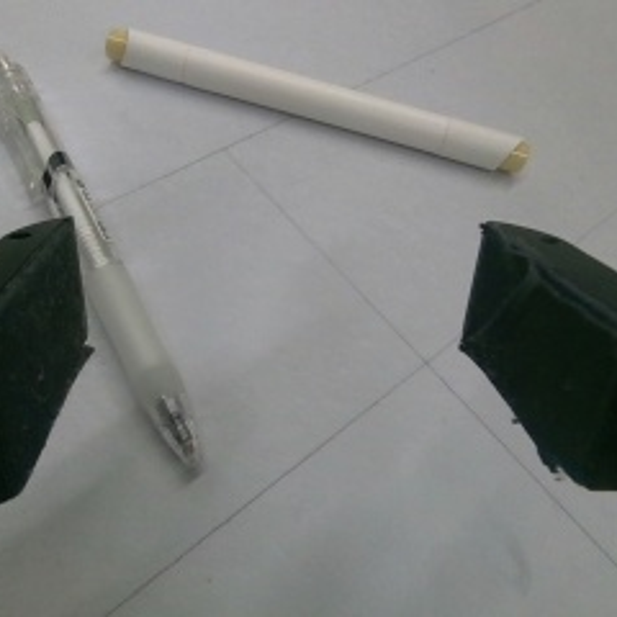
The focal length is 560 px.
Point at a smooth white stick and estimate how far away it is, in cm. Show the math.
Location: (317, 101)
Opposite edges: (106, 41), (526, 160)
Span in the image = √((526 − 106)² + (160 − 41)²) = 437 px
True span ≈ 14.6 cm
Distance from the camera = focal length × true span ÷ span in the image = 560 × 14.6 ÷ 437 = 18.7 cm
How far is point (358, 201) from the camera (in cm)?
17.5
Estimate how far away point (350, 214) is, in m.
0.172
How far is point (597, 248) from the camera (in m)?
0.174
